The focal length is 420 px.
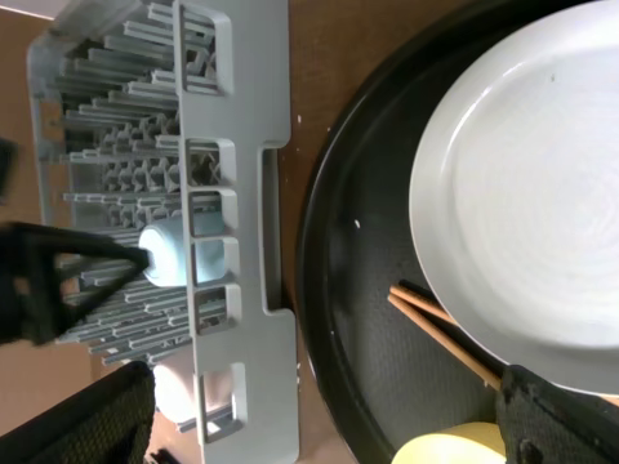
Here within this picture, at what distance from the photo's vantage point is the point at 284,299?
15.89 inches

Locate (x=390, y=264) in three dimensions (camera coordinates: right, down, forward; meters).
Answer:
(0.060, 0.024, 0.309)

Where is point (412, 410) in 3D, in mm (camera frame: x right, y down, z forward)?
(76, 132, 307)

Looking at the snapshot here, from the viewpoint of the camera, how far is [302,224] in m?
0.348

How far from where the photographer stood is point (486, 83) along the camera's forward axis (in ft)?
0.757

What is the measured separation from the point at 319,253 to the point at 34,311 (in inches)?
8.00

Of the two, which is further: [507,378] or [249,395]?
[249,395]

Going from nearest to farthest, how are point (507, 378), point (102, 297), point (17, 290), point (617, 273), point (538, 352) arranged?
point (507, 378), point (617, 273), point (538, 352), point (17, 290), point (102, 297)

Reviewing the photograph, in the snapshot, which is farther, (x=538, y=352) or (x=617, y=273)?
(x=538, y=352)

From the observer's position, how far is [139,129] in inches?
22.72

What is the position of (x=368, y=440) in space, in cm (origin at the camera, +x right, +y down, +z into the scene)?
(4.8, 17.0, 33.9)

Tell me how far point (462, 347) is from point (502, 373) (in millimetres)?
28

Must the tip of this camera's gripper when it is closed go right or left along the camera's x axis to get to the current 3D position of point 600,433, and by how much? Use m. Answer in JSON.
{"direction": "right", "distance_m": 0.041}

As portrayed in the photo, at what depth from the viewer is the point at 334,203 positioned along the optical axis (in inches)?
13.44

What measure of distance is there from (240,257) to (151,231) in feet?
0.257

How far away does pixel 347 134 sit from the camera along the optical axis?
1.028 feet

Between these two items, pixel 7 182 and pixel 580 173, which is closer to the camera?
pixel 580 173

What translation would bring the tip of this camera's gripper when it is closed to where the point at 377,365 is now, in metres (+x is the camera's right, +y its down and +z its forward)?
(0.050, 0.071, 0.234)

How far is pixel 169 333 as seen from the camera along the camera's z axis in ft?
1.679

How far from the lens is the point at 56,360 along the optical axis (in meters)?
0.864

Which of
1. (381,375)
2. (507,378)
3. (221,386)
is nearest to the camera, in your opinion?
(507,378)

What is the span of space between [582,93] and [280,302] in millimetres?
292

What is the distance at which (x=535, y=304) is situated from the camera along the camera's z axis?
233 mm

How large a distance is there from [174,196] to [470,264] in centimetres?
38.1

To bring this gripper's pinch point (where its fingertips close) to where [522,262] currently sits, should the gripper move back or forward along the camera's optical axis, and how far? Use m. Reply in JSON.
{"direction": "forward", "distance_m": 0.142}

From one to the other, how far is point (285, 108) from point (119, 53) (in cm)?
29.9

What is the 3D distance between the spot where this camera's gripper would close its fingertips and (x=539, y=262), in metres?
0.186
